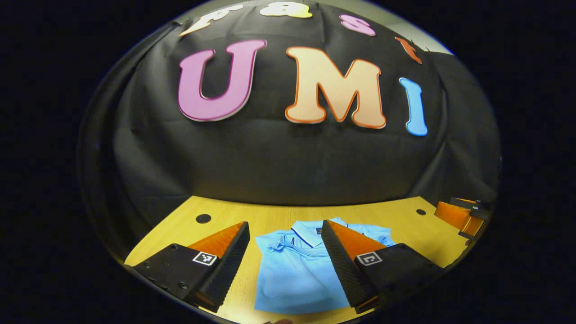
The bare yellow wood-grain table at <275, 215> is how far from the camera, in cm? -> 41.3 centimetres
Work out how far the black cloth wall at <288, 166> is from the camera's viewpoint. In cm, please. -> 40.7 centimetres
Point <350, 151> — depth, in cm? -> 40.2 centimetres
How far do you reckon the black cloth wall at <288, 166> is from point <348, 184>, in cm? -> 21.2 centimetres
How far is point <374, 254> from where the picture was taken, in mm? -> 62 millimetres
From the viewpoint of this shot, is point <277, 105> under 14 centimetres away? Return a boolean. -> False
